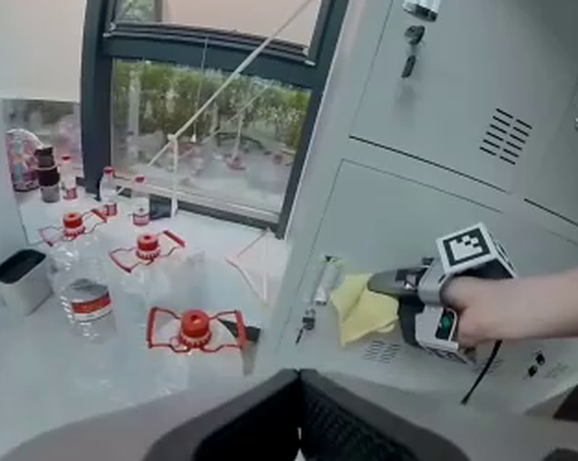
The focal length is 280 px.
[request] What is the distance between the camera and the point at x=309, y=349?
[reply] 54.4 cm
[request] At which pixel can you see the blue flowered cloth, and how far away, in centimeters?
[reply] Not in the image
[request] Does the cloth lie farther from the camera than the point at x=361, y=100? Reply YES or NO.
[reply] YES
[request] How much distance separates the camera from the point at x=72, y=292?
[reply] 82.9 cm
